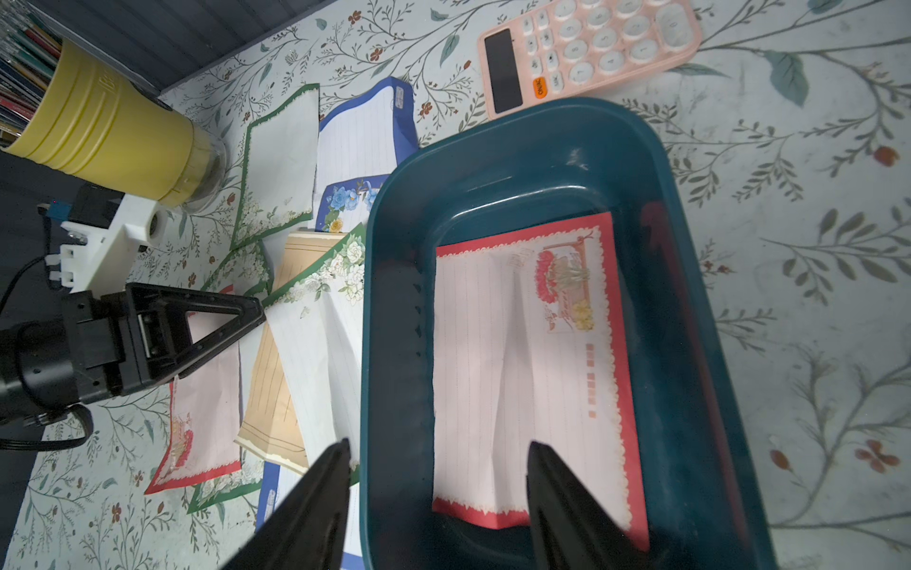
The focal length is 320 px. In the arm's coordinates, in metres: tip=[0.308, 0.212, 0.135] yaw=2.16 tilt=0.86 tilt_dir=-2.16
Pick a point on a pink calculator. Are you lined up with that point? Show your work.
Pink calculator: at (586, 53)
Spot straight below the gripper: (520, 426)
Offset right in the image ≈ 0.066 m
Offset up in the image ≈ 0.234 m
Image right, in the arm's axes = (cos(yaw), sin(yaw)) = (cos(2.16), sin(2.16)) = (-0.556, 0.831)
Image up, in the arm's axes = (-sin(yaw), cos(yaw)) = (-0.831, -0.556)
Move = offset right * image right + offset up * image up = 0.066 * (-0.556, 0.831) + 0.234 * (-0.831, -0.556) = (-0.231, -0.075) m
Target = tip + move = (0.308, 0.212) + (-0.231, -0.075) = (0.077, 0.137) m
Length of the move = sqrt((-0.231)^2 + (-0.075)^2) = 0.243 m
Lined up (within 0.02 m)? 0.243 >= 0.02, so no
